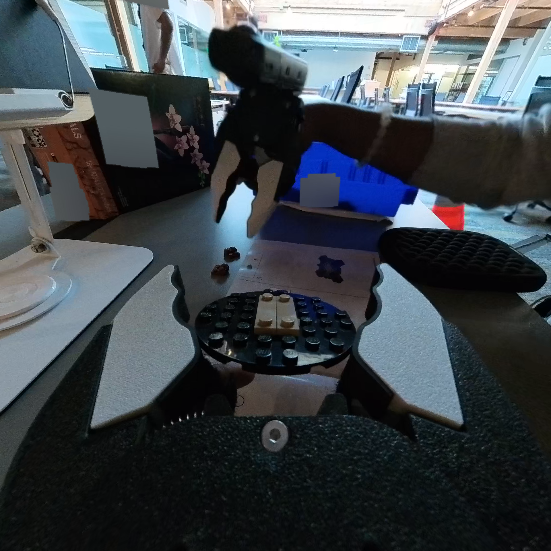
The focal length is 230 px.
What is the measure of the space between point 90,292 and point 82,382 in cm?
22.2

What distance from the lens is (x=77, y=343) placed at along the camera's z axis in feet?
0.643

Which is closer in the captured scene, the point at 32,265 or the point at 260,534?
the point at 260,534

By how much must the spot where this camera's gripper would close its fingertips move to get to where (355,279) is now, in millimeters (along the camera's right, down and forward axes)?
(95, 14, 133)

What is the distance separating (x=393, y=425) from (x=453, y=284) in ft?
0.899

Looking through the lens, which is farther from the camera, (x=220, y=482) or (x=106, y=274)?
(x=106, y=274)

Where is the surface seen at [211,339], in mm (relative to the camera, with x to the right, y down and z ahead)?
(-31, 31, 114)

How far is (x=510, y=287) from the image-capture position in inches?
10.54

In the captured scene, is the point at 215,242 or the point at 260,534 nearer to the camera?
the point at 260,534

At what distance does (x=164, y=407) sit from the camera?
0.062 m

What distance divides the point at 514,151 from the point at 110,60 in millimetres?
5337

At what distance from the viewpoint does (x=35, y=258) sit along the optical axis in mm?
272

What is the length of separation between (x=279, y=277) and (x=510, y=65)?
8246 millimetres

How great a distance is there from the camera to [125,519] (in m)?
0.039

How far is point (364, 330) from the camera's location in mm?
80

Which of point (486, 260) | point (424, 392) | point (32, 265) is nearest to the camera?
point (424, 392)

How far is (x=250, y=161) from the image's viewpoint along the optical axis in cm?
27.5

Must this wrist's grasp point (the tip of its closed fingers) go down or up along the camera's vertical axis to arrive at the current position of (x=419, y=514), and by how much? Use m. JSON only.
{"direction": "down", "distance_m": 0.050}

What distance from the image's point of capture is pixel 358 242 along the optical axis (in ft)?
1.149

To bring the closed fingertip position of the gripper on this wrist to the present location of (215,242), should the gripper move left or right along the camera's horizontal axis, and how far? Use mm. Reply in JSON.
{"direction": "left", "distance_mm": 87}

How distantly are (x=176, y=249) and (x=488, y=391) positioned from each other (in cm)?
32.7

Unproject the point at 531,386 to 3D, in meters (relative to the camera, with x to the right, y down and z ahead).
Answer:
(0.200, 0.087, 0.181)

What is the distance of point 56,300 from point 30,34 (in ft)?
0.740

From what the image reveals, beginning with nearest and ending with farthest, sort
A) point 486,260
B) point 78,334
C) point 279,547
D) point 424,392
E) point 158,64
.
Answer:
1. point 279,547
2. point 424,392
3. point 78,334
4. point 486,260
5. point 158,64

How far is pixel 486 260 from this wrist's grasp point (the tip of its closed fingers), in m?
0.301

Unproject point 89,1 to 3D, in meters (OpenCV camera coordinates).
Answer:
(-2.797, -4.119, 3.480)

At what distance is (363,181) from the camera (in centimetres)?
37.5
